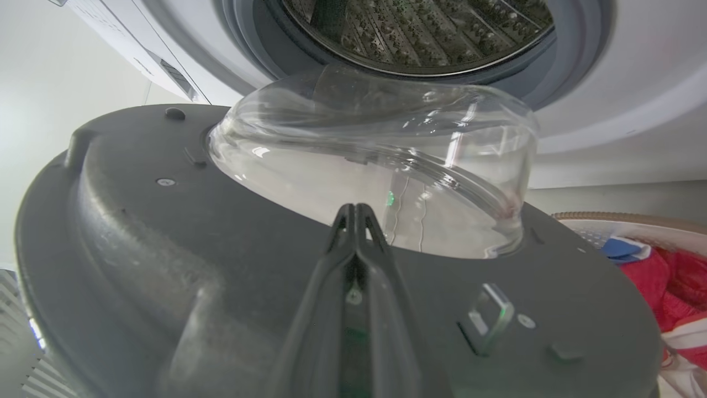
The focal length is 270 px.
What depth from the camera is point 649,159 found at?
0.316m

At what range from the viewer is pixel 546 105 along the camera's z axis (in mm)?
292

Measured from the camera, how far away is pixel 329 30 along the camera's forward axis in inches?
16.56

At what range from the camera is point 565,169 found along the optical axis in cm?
42.2

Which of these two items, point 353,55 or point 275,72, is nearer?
point 275,72

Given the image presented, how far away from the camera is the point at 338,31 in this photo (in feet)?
1.428

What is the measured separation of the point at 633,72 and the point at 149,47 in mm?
513

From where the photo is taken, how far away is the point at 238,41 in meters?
0.299

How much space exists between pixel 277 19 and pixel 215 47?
0.273 ft

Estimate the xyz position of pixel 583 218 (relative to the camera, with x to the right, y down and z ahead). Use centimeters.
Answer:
(33.6, 3.4, 38.2)

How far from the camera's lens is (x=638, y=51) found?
189 millimetres

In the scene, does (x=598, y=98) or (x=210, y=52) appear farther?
(x=210, y=52)

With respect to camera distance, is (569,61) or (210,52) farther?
(210,52)

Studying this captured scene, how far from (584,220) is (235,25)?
0.516 metres

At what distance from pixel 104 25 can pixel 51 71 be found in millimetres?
1090

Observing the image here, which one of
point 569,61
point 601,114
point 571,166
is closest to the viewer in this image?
point 569,61

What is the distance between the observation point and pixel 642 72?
20.7 centimetres

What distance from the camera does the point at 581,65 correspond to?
0.222 metres

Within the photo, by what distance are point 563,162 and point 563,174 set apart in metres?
0.079

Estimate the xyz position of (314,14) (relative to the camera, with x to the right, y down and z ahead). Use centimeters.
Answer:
(-5.5, -26.6, 39.6)

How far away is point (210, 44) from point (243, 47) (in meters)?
0.044

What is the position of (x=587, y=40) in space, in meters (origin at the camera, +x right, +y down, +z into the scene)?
(0.179, -0.117, 0.196)

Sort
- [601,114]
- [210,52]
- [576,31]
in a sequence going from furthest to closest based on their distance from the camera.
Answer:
[210,52], [601,114], [576,31]
